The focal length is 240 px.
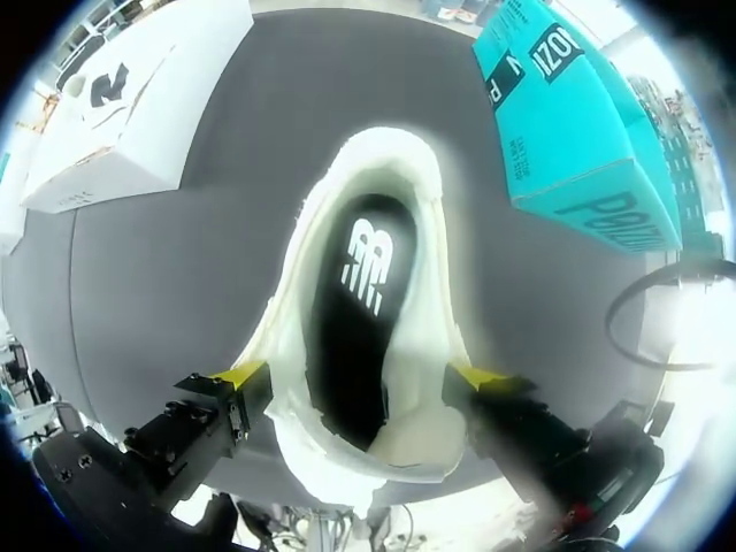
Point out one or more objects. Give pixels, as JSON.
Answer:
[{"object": "dark insole", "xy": [357, 321]}]

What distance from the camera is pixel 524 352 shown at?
221mm

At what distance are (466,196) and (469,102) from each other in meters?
0.130

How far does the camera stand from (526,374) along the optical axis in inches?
8.77

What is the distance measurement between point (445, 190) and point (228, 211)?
0.650 ft

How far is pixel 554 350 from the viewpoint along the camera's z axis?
8.98 inches

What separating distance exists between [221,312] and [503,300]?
0.879ft

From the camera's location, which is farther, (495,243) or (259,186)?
(495,243)

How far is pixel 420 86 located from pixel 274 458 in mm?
432

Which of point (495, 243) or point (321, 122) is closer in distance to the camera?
point (321, 122)

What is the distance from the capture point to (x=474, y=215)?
211mm

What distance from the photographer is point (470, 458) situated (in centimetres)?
21.7

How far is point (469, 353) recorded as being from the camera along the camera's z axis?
212 mm

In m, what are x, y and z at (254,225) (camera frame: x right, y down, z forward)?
(-0.090, -0.043, 0.188)

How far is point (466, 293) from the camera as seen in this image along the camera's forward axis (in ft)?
0.690

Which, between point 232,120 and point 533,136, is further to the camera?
point 232,120

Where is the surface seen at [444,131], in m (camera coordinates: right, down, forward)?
(0.086, -0.150, 0.206)

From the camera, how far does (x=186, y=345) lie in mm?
182
